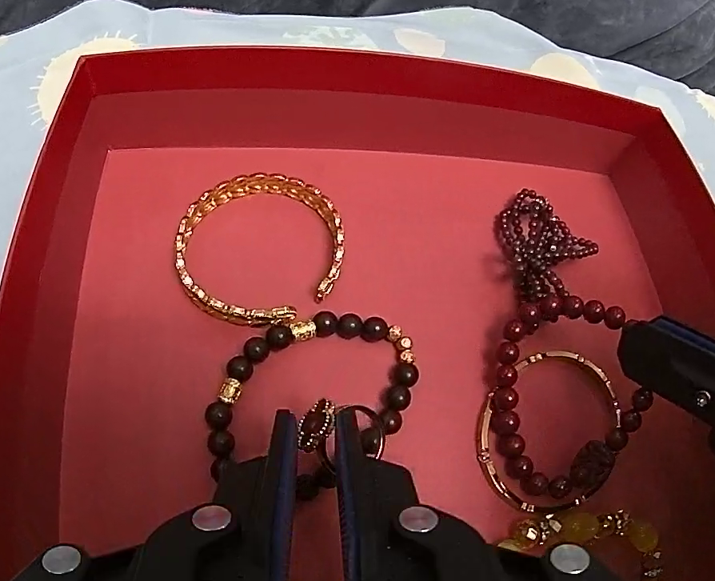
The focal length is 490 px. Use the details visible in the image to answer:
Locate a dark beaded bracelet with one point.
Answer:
[314,388]

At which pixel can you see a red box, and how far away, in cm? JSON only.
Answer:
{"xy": [50, 224], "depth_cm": 12.1}

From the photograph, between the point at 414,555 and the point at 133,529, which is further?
the point at 133,529

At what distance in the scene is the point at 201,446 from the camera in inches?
5.22

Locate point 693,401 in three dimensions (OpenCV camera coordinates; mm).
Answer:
(91, 29, 107)

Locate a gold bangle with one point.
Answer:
[546,356]

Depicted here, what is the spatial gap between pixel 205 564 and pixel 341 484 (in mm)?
33

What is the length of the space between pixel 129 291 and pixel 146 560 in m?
0.105

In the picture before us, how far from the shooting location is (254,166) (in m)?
0.182

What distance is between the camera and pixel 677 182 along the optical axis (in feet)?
0.586

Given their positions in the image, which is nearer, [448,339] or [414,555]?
[414,555]

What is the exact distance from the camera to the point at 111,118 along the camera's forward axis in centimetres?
15.9

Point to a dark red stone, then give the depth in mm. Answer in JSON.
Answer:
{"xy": [318, 428], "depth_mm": 139}

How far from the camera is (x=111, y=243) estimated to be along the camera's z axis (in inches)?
6.15

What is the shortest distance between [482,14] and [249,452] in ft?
0.956

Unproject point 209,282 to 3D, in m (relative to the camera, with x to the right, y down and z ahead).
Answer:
(-0.049, -0.003, 0.157)

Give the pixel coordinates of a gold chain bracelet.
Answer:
(262, 248)

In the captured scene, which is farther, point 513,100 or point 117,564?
point 513,100

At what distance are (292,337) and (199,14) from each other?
20.0 cm

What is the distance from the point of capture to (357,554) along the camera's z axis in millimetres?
74

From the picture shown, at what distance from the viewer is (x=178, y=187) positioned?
172mm

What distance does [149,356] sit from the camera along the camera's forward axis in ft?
0.464
